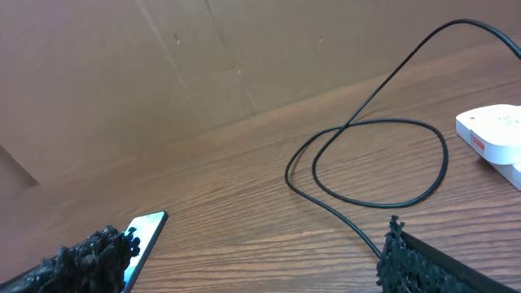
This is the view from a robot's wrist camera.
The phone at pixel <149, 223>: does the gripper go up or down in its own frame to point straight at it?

down

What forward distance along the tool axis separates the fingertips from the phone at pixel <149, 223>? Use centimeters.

26.7 centimeters

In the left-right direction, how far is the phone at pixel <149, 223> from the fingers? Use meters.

left by 0.181 meters

